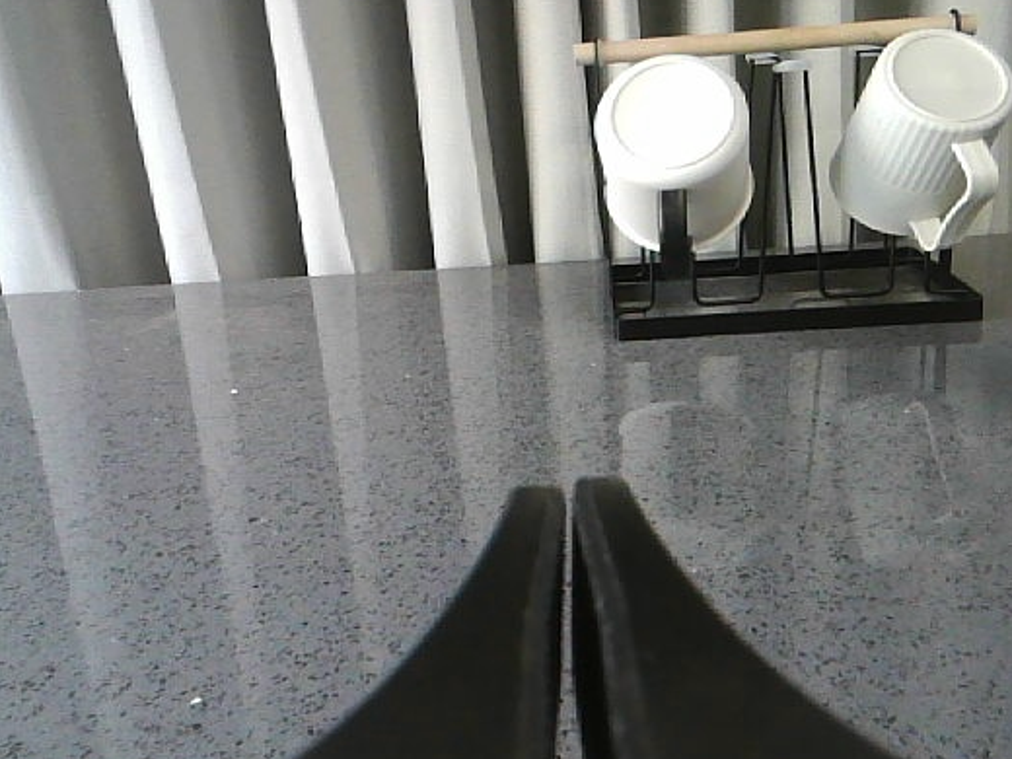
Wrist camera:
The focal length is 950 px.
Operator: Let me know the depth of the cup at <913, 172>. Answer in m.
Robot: The depth of the cup at <913, 172> is 0.537 meters.
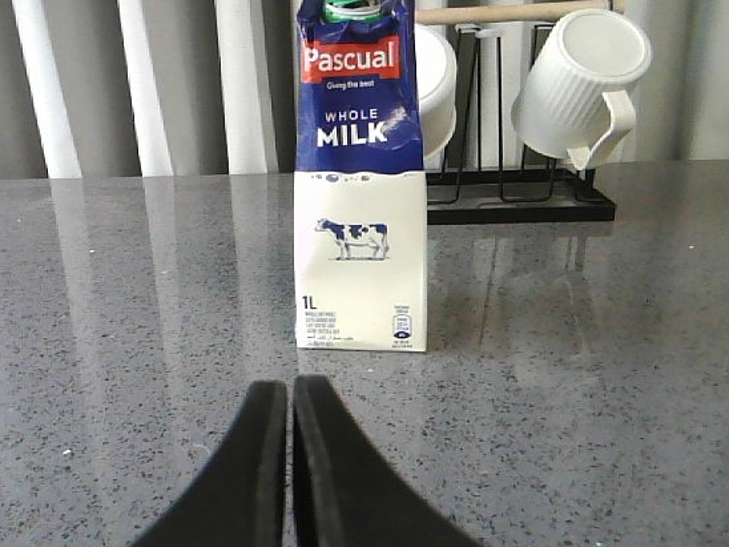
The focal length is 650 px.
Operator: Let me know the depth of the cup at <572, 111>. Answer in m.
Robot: The depth of the cup at <572, 111> is 0.514 meters.
